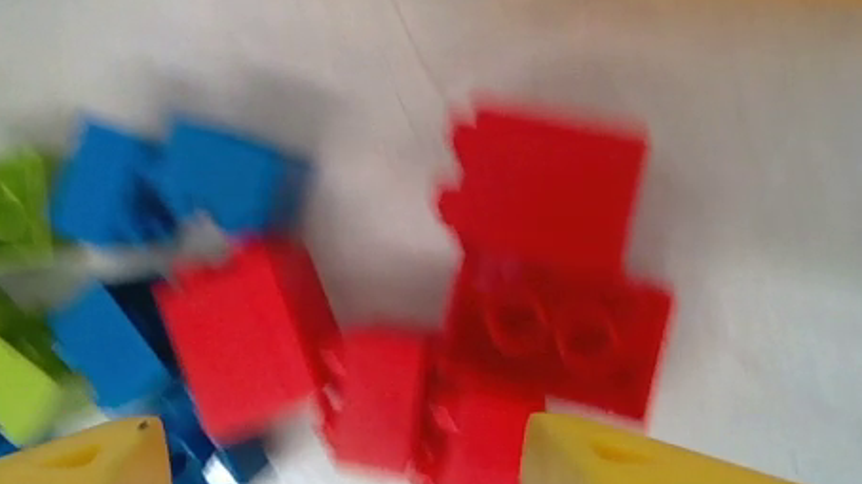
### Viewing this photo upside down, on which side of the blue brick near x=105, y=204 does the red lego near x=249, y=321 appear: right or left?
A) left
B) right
A) left

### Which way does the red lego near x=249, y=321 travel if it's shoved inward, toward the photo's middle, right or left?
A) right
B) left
A) right

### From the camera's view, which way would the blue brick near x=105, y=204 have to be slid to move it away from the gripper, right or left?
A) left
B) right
A) left

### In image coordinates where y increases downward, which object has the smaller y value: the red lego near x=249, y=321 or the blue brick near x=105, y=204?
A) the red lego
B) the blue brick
B) the blue brick

